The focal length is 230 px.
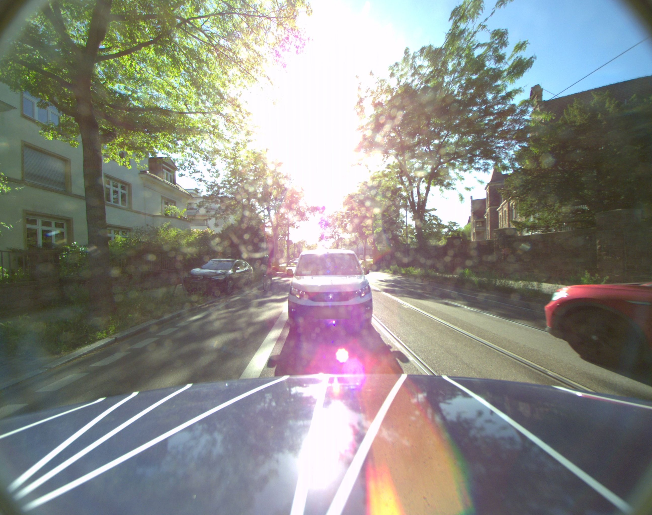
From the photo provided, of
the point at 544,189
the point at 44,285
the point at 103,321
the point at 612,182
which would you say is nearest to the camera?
the point at 103,321

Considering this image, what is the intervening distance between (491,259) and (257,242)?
995 inches

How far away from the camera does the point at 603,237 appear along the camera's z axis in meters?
8.19

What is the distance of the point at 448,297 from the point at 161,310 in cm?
1002

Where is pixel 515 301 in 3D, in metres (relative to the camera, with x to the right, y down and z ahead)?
(6.42, 1.42, 7.81)

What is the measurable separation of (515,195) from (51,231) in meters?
27.3

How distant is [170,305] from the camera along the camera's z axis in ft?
25.2

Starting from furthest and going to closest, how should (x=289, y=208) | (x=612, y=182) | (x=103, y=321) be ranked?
(x=289, y=208), (x=612, y=182), (x=103, y=321)

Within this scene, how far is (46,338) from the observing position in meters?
4.30

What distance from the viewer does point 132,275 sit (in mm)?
10220

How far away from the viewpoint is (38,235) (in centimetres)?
1315

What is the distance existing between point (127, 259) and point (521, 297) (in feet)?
51.6

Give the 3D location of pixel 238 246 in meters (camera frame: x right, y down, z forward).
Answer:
(-10.59, -1.66, 27.25)

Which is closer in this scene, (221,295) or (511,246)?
(221,295)

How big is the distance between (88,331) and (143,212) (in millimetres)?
16522

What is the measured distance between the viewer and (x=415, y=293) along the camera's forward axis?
10.6 m

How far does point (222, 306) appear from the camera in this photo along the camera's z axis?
866 cm

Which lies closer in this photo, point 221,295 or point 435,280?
point 221,295

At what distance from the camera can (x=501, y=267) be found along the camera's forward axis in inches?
504

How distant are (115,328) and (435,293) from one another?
10.9 metres

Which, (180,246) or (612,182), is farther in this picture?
(180,246)

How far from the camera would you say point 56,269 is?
23.8 ft

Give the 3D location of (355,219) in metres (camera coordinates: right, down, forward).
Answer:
(5.31, -7.67, 43.32)
